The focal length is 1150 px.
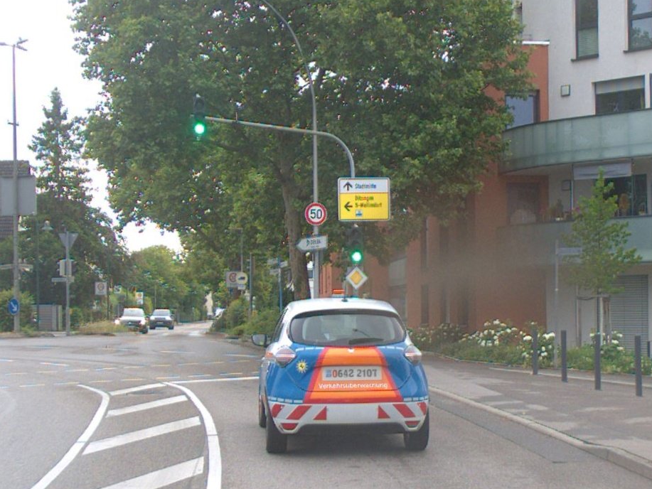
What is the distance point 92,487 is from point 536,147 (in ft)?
87.0

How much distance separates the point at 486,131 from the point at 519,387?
1397cm

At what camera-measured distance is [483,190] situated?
3644cm

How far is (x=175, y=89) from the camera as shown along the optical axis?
31.7 metres

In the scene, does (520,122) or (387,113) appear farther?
(520,122)

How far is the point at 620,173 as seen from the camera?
32914mm

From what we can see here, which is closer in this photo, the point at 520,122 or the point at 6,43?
the point at 520,122

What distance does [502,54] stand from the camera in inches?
1267

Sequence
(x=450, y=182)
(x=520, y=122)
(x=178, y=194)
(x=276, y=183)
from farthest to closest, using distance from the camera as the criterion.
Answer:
1. (x=178, y=194)
2. (x=276, y=183)
3. (x=520, y=122)
4. (x=450, y=182)

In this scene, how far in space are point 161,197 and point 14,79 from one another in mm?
15293

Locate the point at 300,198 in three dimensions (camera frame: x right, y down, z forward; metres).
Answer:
(-0.81, -1.39, 36.70)

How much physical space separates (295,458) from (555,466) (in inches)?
100

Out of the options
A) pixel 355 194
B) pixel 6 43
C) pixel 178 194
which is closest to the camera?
pixel 355 194

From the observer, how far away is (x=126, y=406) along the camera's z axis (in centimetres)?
1816

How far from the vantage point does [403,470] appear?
10.7 metres

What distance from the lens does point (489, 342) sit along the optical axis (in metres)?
29.2

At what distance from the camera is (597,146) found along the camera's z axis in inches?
1312

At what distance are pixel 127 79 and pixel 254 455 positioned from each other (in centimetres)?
2159

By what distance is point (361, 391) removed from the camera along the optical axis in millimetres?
11070

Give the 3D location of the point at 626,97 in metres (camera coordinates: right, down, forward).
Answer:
(9.28, -4.36, 35.31)

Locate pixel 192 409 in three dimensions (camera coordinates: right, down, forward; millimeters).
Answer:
(-1991, 2344, 17197)

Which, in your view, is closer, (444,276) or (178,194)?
(444,276)

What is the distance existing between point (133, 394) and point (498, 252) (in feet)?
60.2
